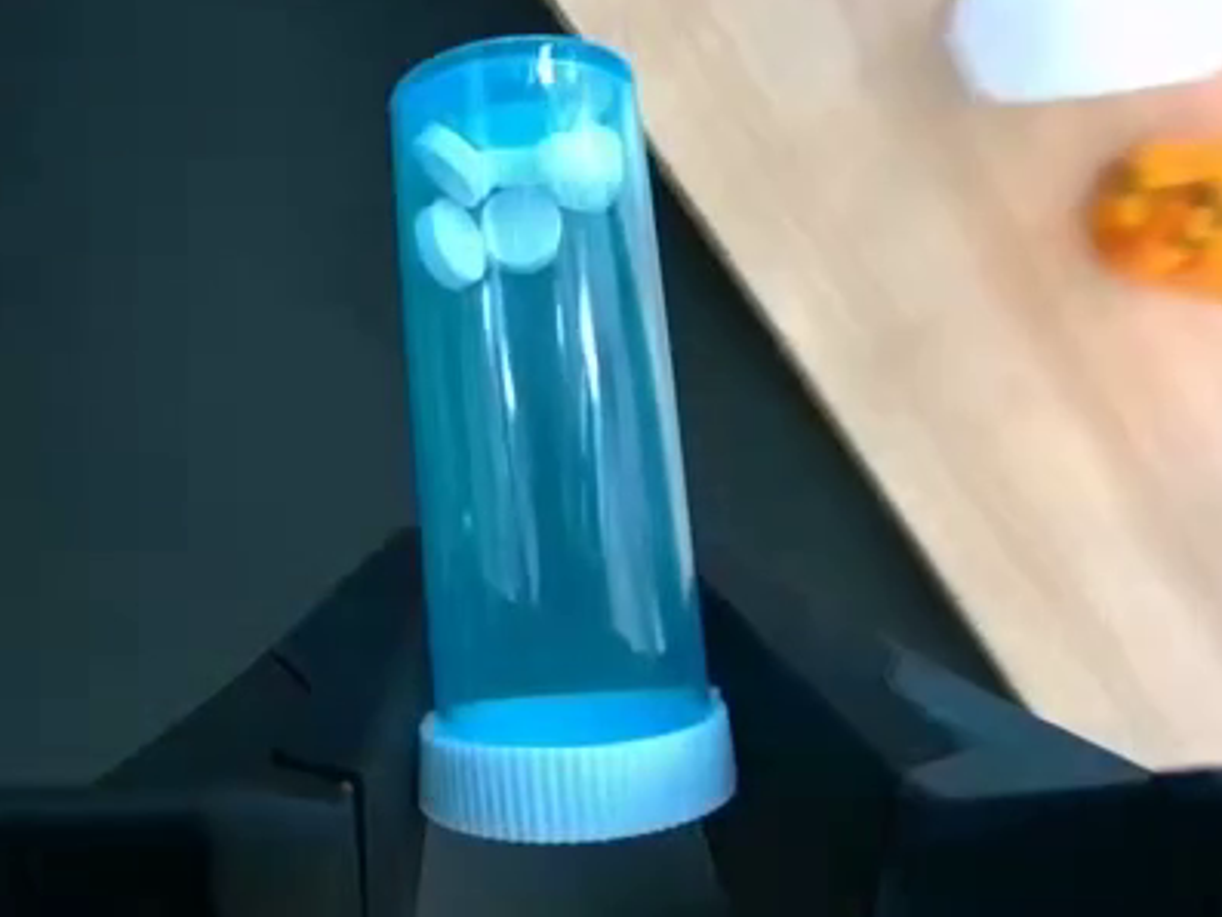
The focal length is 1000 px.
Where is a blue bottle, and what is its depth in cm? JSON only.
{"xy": [577, 727], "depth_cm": 7.4}
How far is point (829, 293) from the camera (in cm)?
25.8
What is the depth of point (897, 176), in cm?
25.1
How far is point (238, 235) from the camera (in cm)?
29.3
